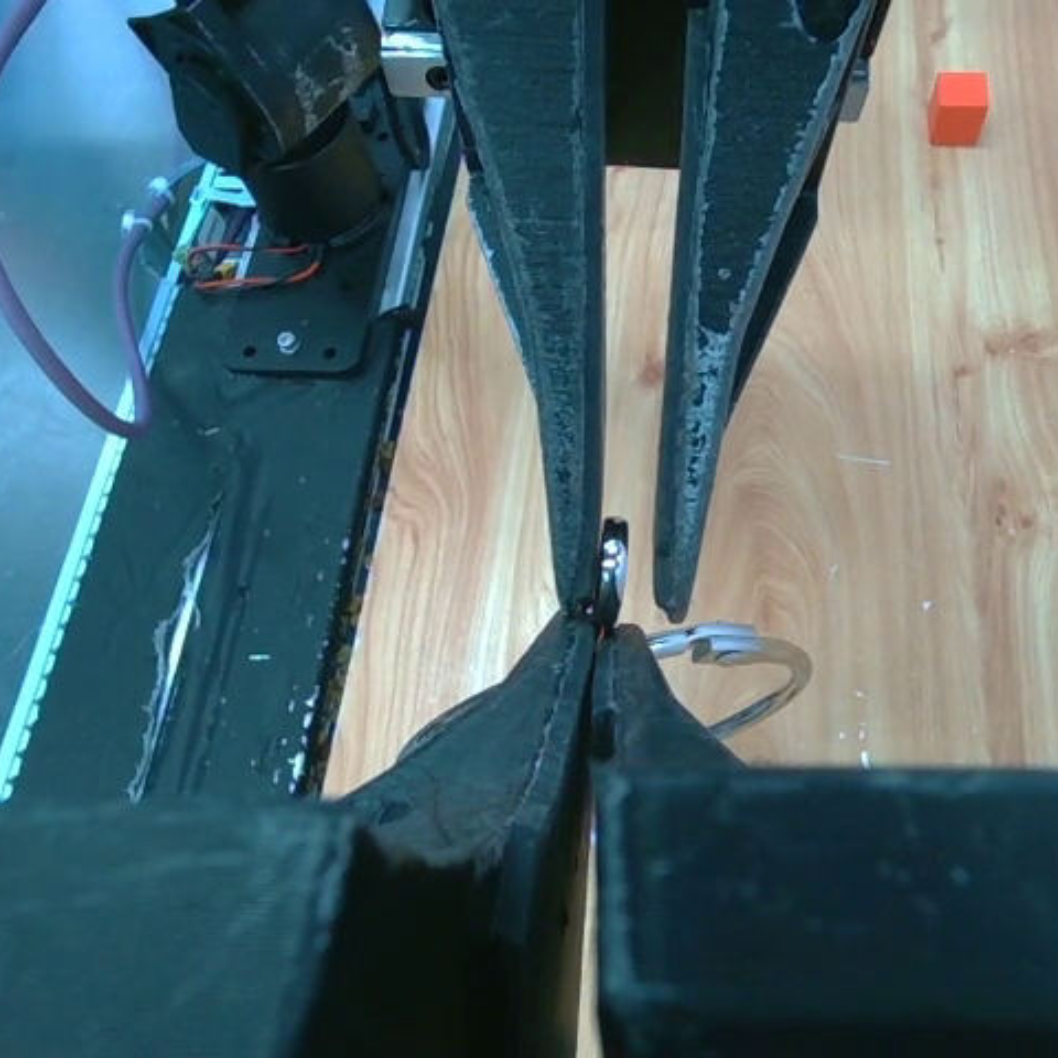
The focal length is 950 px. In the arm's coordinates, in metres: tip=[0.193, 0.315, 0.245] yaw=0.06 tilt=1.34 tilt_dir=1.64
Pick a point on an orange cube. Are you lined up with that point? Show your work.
Orange cube: at (959, 93)
Spot straight below the gripper: (598, 638)
Offset right in the image ~ 0.162 m
Offset up in the image ~ 0.355 m
Image right, in the arm's axes = (cos(yaw), sin(yaw)) = (cos(0.06), sin(0.06)) = (0.998, 0.060)
Image up, in the arm's axes = (-sin(yaw), cos(yaw)) = (-0.060, 0.998)
Move = offset right * image right + offset up * image up = 0.162 * (0.998, 0.060) + 0.355 * (-0.060, 0.998) = (0.140, 0.364) m
Goal = tip + move = (0.193, 0.315) + (0.140, 0.364) = (0.333, 0.679) m
Length of the move = sqrt(0.140**2 + 0.364**2) = 0.390 m
Lined up (within 0.02 m)? 0.390 >= 0.02, so no
